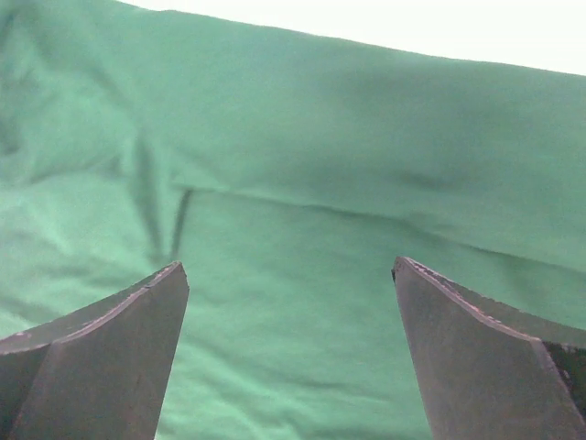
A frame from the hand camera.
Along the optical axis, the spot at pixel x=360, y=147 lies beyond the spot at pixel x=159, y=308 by 121 millimetres.
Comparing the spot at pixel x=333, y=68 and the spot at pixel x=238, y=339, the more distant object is the spot at pixel x=238, y=339.
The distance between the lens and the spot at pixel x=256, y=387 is 278 millimetres.
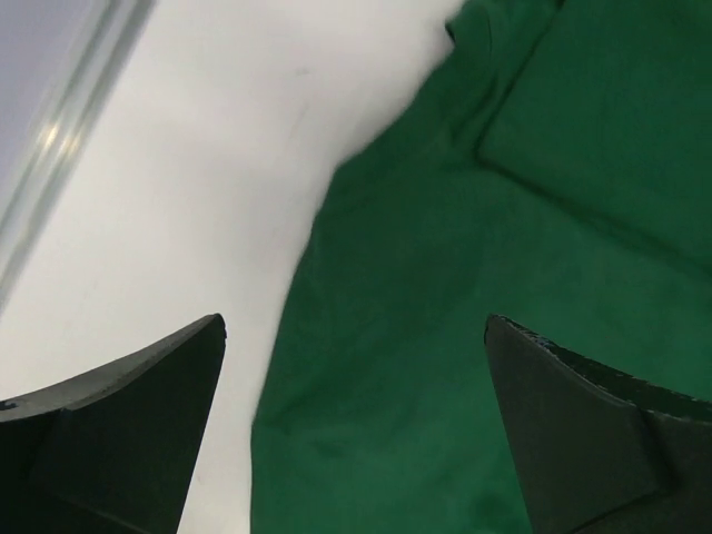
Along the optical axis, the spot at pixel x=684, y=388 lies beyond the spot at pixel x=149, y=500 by 179 millimetres.
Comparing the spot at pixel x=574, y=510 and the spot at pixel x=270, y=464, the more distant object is the spot at pixel x=270, y=464.
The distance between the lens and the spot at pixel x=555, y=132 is 266 millimetres.
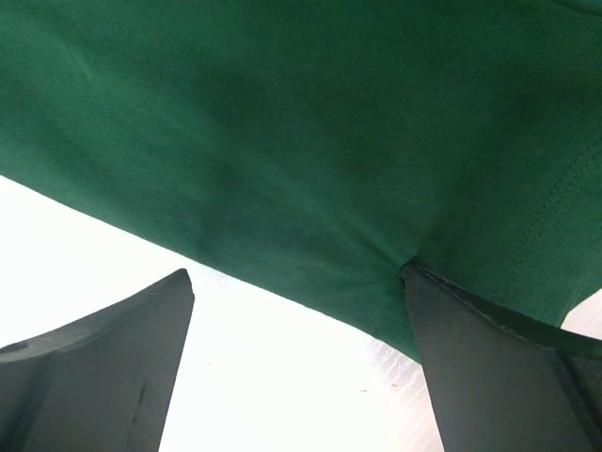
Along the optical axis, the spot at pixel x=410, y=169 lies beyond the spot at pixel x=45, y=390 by 76 millimetres.
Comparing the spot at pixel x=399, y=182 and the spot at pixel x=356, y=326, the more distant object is the spot at pixel x=356, y=326.
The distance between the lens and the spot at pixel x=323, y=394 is 200 millimetres.
